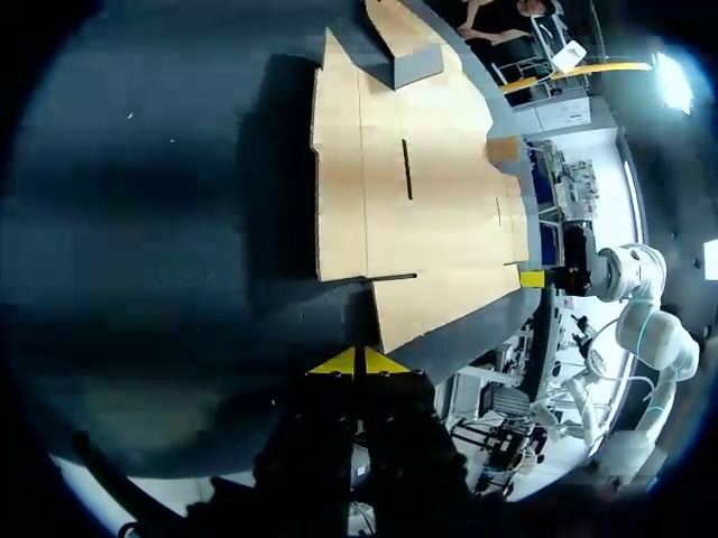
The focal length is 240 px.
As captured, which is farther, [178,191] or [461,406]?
[461,406]

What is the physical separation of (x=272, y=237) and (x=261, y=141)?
1.68 inches

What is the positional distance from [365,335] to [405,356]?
0.131ft

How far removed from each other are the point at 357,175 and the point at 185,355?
113mm

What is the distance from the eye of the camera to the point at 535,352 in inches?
38.22

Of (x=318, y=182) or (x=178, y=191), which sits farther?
(x=318, y=182)

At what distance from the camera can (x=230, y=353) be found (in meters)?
0.08

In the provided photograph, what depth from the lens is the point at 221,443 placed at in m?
0.07

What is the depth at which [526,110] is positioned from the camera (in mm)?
2471

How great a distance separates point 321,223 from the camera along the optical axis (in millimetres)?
99

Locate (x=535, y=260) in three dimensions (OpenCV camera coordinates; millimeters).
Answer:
(437, -6, 476)

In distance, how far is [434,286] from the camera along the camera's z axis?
157mm

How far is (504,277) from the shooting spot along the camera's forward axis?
0.26 metres

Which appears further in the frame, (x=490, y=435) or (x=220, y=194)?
(x=490, y=435)

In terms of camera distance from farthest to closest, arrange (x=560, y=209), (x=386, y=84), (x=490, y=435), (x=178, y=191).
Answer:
(x=560, y=209) → (x=490, y=435) → (x=386, y=84) → (x=178, y=191)

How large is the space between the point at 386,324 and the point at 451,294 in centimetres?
7.3

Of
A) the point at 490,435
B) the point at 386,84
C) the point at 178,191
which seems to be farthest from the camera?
the point at 490,435

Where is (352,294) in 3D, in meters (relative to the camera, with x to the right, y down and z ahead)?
(-0.004, 0.015, 0.115)

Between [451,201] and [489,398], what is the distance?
6.264 ft

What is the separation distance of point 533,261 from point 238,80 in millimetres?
603

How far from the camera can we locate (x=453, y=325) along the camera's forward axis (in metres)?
0.18

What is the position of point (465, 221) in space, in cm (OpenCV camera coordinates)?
(9.2, -3.7, 19.3)

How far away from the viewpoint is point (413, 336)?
0.14 m
